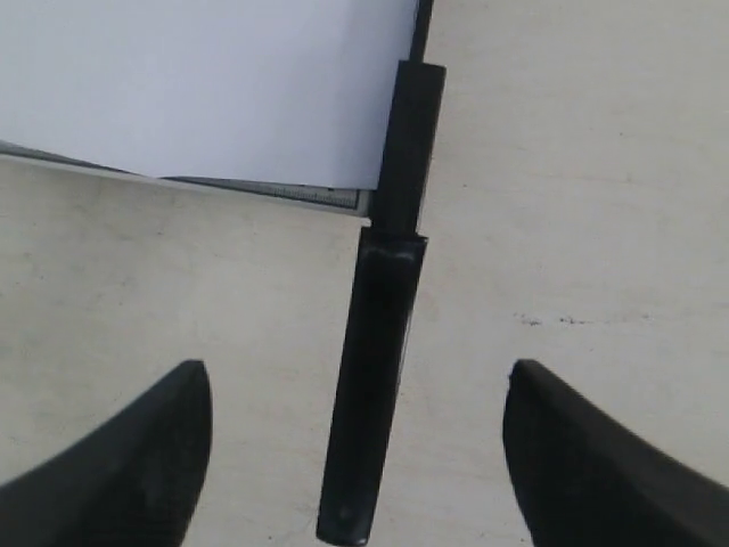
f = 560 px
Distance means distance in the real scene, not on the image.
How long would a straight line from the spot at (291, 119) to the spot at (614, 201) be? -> ~5.3 inches
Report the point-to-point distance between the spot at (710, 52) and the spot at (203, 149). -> ~7.7 inches
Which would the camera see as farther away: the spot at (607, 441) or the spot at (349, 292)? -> the spot at (349, 292)
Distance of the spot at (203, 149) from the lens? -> ~8.0 inches
